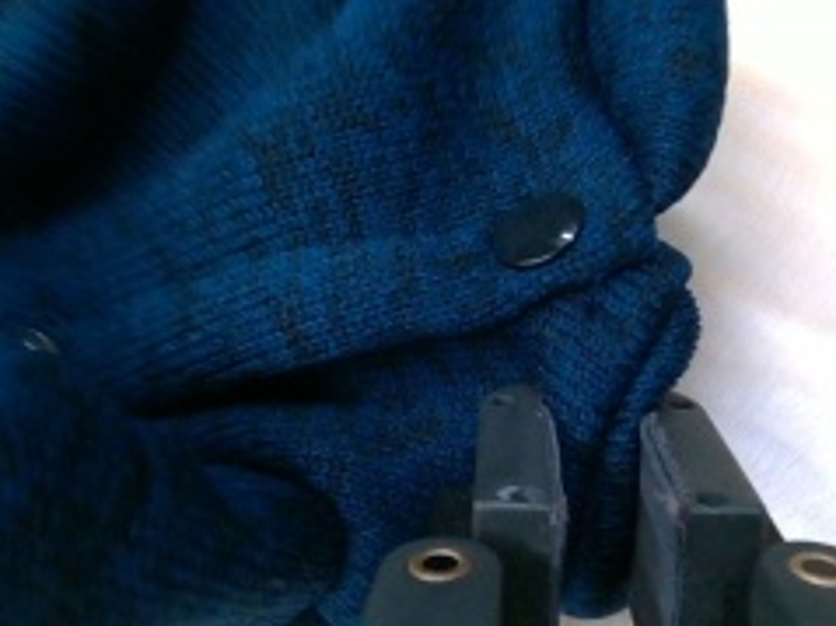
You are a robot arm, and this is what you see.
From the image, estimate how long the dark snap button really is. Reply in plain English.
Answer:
The longest measurement of the dark snap button is around 0.012m.
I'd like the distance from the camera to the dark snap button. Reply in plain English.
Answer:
Seen from the camera, the dark snap button lies at a depth of 0.095m.
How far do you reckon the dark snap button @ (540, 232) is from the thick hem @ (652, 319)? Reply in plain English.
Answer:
The distance from the dark snap button to the thick hem is 0.018m.
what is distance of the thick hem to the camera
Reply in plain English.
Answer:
The camera sees the thick hem at a depth of 0.096m.
